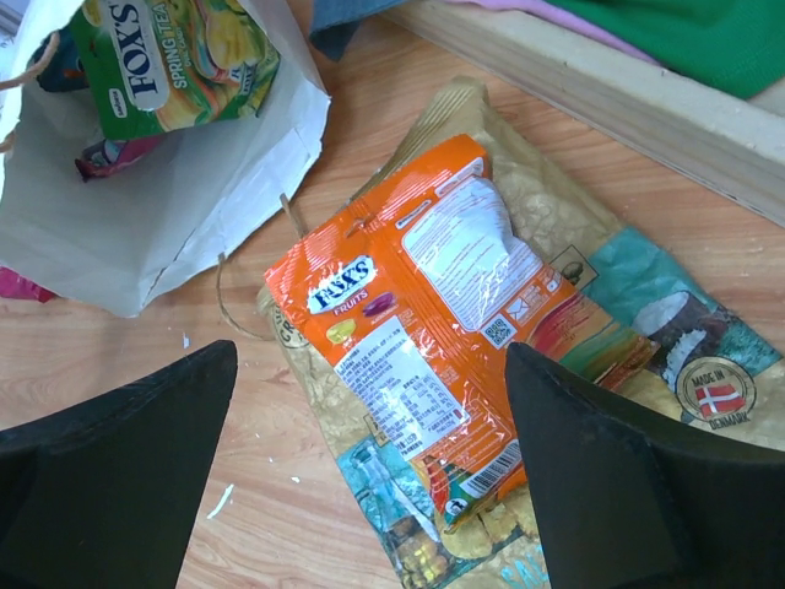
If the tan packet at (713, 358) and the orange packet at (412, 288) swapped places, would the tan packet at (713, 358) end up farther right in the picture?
no

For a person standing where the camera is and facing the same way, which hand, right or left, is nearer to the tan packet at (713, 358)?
right

